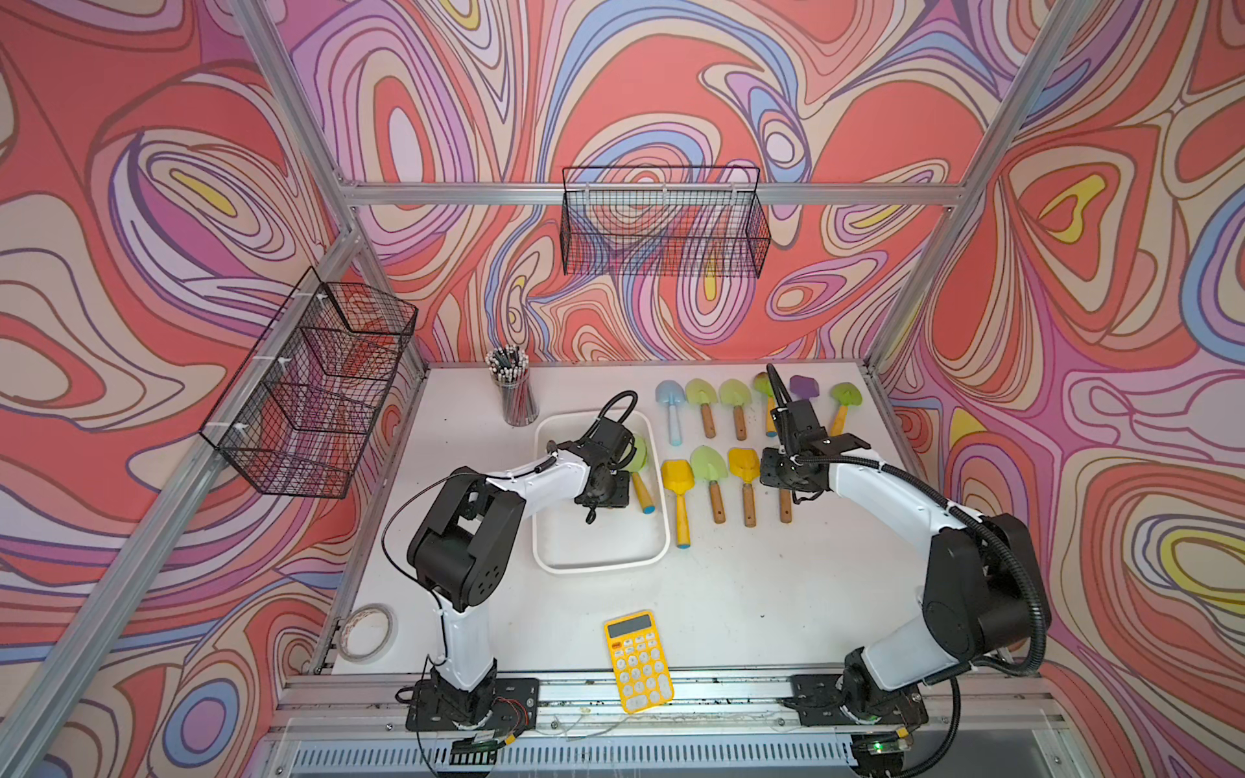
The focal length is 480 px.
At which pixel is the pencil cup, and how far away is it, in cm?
(508, 365), 97.5 cm
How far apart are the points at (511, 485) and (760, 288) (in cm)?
80.6
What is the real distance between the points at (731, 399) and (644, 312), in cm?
29.7
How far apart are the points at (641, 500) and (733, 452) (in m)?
0.25
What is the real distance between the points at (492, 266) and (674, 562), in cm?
73.6
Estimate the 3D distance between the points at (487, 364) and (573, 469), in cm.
41.9
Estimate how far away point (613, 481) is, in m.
0.85
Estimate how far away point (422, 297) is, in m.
1.10
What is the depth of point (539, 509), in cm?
60.3
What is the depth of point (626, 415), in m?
0.88
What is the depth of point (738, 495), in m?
0.98
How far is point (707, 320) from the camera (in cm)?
116.9
